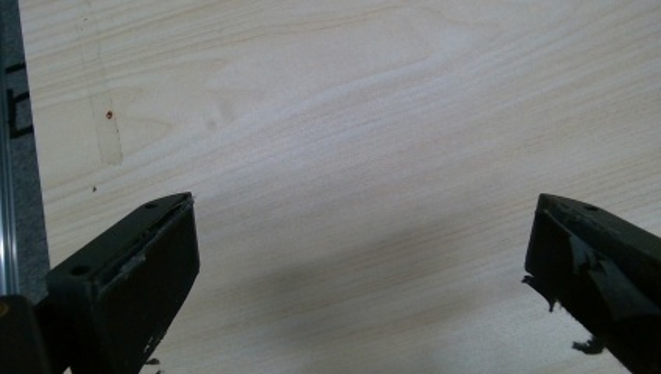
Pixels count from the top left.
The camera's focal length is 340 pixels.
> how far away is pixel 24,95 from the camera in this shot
About 153 mm
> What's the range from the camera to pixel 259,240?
About 132 mm
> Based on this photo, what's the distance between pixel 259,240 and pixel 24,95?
About 130 mm
